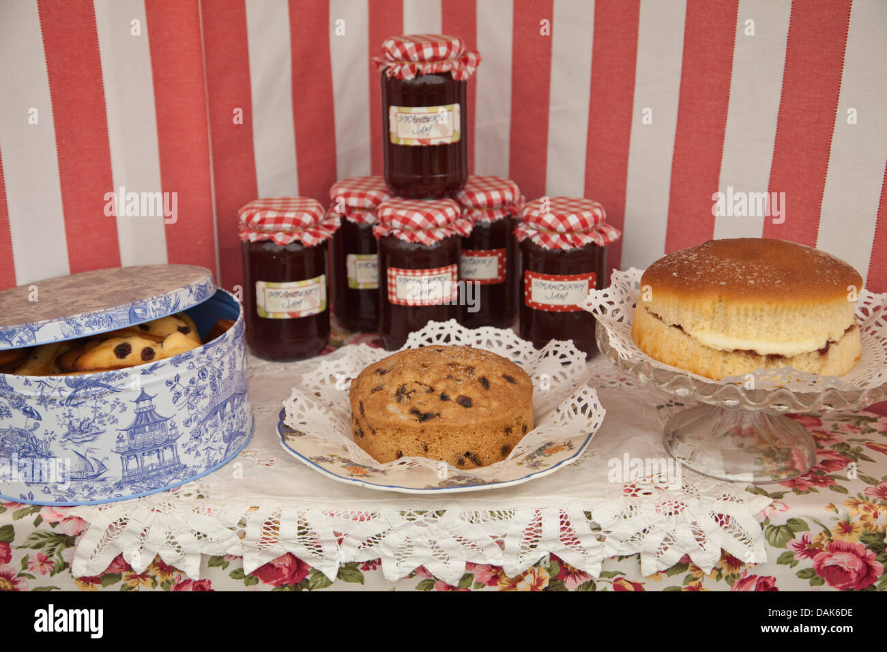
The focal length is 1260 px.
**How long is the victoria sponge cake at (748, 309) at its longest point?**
6 inches.

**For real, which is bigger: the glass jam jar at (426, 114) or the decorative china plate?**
The decorative china plate.

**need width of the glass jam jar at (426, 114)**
3 inches.

